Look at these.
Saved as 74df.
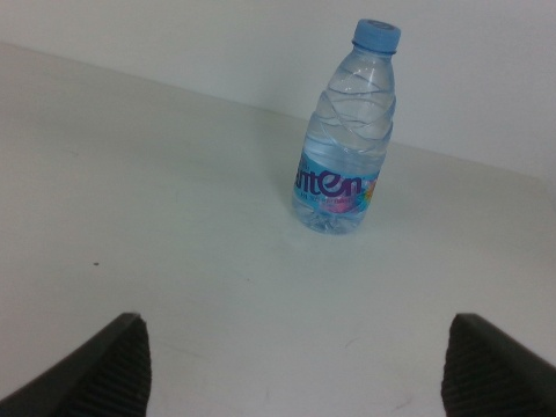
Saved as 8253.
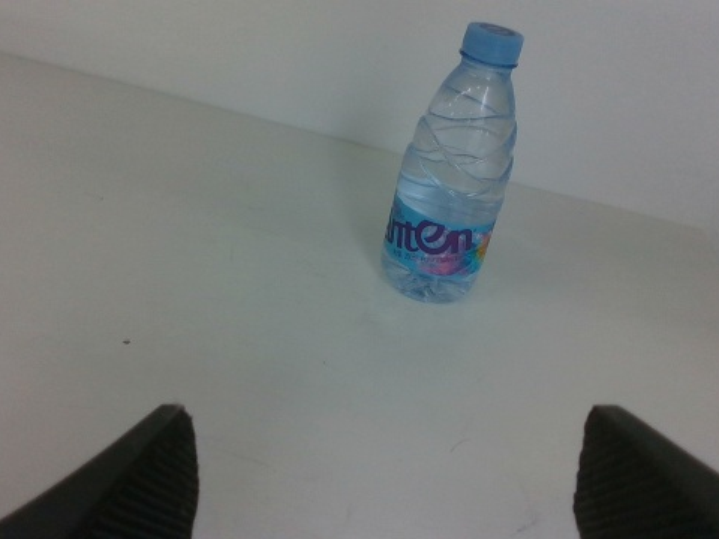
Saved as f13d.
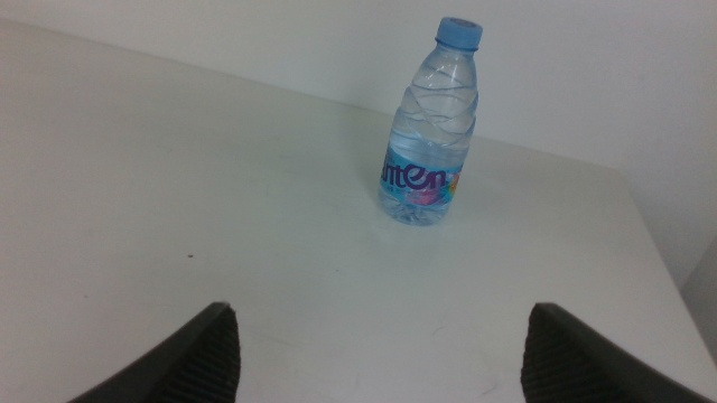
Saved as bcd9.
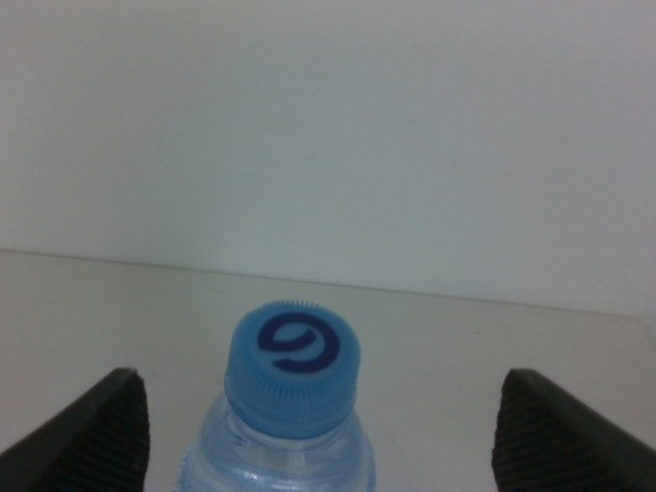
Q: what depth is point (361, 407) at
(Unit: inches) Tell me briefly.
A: I'd estimate 13.2 inches.
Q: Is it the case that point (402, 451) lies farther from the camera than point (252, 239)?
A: Nope
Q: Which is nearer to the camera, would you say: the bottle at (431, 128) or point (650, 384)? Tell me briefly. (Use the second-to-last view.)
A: Point (650, 384) sits closer.
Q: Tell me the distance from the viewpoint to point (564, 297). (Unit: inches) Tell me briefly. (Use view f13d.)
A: Depth: 15.2 inches.
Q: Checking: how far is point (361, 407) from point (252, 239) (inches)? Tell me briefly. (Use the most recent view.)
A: Roughly 5.0 inches.
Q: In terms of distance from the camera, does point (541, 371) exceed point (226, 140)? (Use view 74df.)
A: Nope
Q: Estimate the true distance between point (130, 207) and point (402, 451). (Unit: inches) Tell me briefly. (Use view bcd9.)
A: ~8.4 inches
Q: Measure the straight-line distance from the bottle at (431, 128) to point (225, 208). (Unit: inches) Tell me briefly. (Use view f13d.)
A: About 6.9 inches, straight-line.
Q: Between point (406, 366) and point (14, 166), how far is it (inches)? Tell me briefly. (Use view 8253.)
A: The distance is about 12.4 inches.
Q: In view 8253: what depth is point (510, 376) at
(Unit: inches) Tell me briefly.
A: 15.1 inches or so.
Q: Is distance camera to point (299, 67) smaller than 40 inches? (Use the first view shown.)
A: Yep
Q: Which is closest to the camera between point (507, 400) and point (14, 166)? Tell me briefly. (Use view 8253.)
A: The closer one is point (507, 400).
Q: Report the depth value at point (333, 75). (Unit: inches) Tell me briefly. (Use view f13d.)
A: About 24.6 inches.
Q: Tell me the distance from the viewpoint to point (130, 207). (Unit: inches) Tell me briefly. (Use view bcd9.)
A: 14.8 inches from the camera.
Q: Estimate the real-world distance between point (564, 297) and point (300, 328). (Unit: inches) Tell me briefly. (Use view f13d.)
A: Around 8.1 inches.
